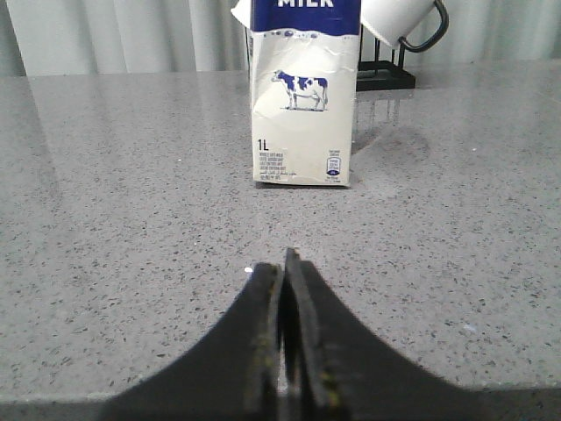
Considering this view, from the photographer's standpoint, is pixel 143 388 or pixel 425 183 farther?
pixel 425 183

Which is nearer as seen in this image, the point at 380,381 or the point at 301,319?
the point at 380,381

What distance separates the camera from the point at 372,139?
42.4 centimetres

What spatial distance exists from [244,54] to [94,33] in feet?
0.834

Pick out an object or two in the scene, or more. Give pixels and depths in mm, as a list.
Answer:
- milk carton (304,97): 296 mm

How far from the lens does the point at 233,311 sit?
88mm

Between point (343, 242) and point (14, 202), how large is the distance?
0.248m

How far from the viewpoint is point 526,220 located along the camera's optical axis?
0.278m

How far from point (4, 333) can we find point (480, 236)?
0.859 ft

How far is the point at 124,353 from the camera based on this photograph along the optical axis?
0.628 ft

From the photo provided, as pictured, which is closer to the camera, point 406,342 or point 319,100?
point 406,342

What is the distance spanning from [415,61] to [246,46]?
0.956ft

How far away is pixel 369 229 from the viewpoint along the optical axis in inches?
10.82

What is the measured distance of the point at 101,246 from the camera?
0.880ft

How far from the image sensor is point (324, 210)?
0.981 feet

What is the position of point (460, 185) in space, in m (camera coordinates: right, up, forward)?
(0.135, 0.004, 0.326)

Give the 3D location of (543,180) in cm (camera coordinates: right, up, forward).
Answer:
(19.8, 0.8, 32.7)

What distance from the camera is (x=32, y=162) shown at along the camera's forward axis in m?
0.397
